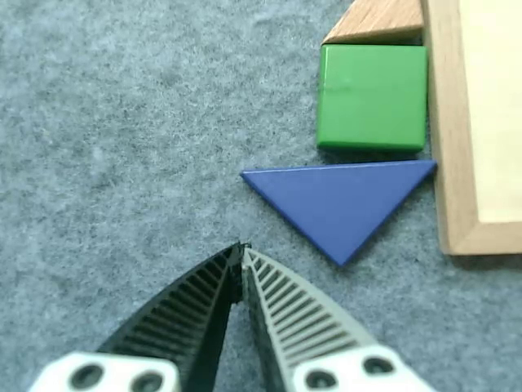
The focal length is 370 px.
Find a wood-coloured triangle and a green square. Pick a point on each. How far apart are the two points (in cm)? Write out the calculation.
Wood-coloured triangle: pixel (383, 23), depth ≈ 11.9 cm
Green square: pixel (373, 95), depth ≈ 11.7 cm
Gap across the image ≈ 2.4 cm
Depth gap = 11.9 - 11.7 = 0.2 cm
Straight-line distance = √(gap across the image² + depth gap²) = √(2.4² + 0.2²) = 2.4 cm
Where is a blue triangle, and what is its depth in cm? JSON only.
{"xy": [342, 197], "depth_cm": 11.6}
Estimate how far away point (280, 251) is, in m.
0.13
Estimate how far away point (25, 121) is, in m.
0.14
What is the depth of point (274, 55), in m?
0.13
